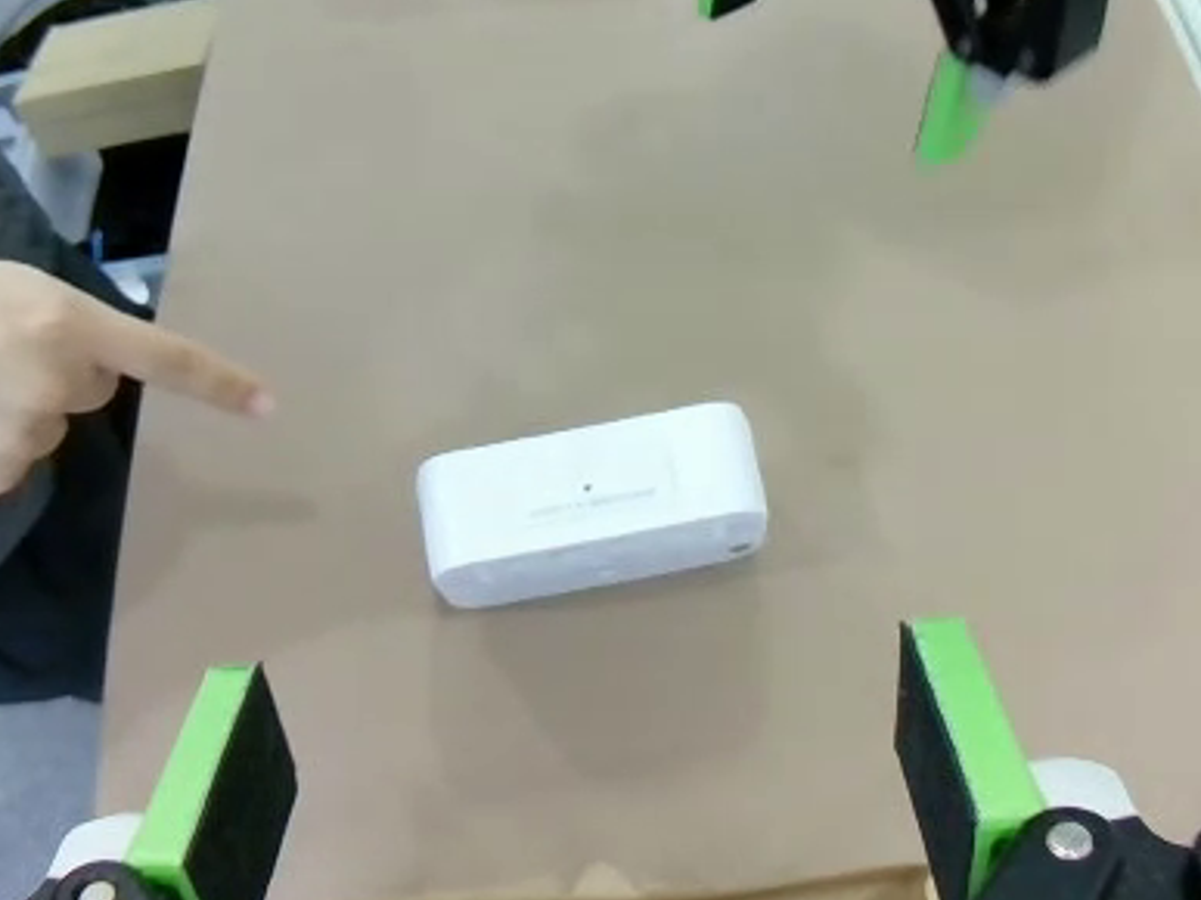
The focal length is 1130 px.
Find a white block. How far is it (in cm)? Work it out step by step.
Position in the image: (597, 501)
Edge pixels: (424, 539), (763, 474)
Size in pixels = sqrt((763 - 424)^2 + (539 - 474)^2) = 345 px
Physical size ≈ 13.3 cm
Depth = focal length * physical size / size in pixels = 1130 * 13.3 / 345 = 43.6 cm
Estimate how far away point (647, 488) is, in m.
0.428
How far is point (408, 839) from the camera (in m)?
0.437
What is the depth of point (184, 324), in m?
0.567
